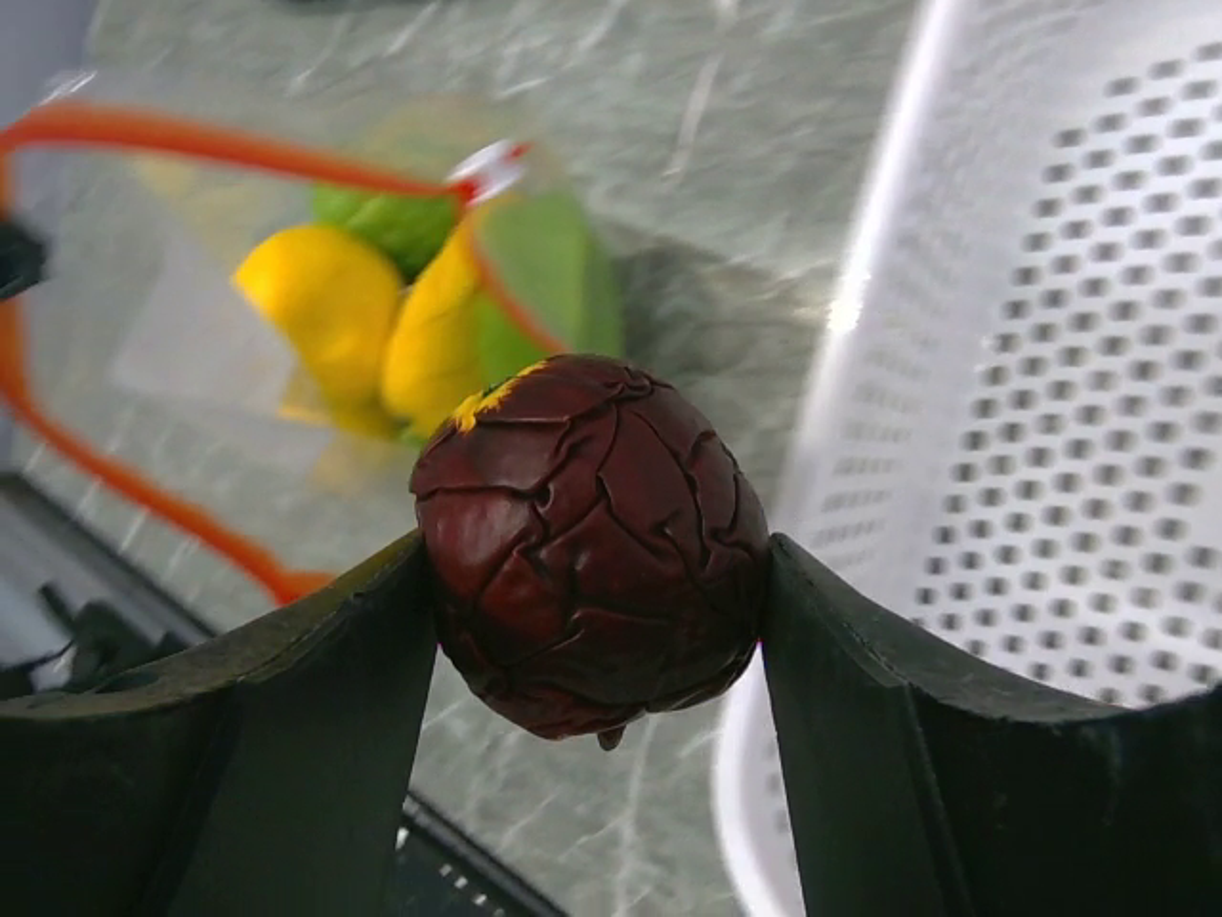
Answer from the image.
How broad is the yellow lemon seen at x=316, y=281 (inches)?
Roughly 2.6 in
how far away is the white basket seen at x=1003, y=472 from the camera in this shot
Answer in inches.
Roughly 10.4 in
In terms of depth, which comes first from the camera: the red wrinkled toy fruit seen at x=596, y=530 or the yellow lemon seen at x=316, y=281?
The red wrinkled toy fruit
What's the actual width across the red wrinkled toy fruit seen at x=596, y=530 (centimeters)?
Roughly 5.9 cm
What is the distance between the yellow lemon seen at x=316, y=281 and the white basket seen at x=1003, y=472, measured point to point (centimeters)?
Roughly 27.1 cm
